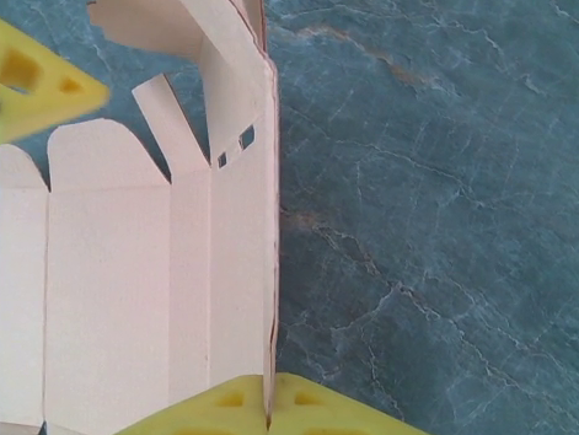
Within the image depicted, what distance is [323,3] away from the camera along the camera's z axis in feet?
0.944

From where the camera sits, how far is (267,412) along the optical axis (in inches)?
3.05

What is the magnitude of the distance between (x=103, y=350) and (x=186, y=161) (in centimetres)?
11.7

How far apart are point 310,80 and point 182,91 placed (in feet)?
0.264

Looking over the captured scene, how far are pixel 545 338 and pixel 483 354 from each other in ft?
0.099

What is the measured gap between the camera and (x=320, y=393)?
0.269 ft

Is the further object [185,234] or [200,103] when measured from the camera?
[200,103]

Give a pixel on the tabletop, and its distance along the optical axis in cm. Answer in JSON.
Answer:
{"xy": [464, 173], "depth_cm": 25.9}

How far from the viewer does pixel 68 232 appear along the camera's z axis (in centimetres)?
28.2

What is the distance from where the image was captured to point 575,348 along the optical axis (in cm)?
23.7

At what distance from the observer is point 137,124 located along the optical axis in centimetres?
30.1

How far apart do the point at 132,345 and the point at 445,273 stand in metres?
0.172

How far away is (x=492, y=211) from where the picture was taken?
0.830ft

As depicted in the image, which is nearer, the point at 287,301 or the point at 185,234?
the point at 185,234

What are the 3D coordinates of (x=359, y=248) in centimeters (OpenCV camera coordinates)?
(3.8, 1.7, 26.3)

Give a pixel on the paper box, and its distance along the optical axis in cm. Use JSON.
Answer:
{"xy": [144, 285], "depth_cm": 26.0}

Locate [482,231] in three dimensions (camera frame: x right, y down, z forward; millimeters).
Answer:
(100, 7, 253)

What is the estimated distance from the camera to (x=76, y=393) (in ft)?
0.880

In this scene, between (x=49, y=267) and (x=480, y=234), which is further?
(x=49, y=267)
